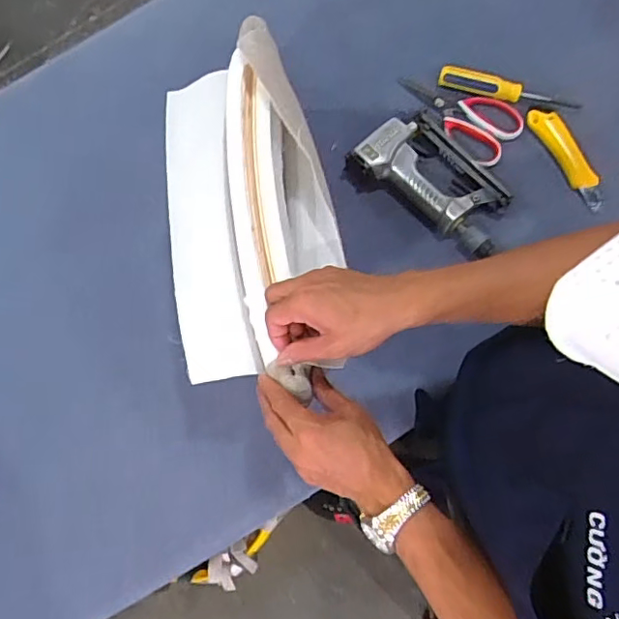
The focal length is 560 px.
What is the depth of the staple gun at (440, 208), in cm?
74.5
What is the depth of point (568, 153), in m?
0.734
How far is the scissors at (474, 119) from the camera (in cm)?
77.8
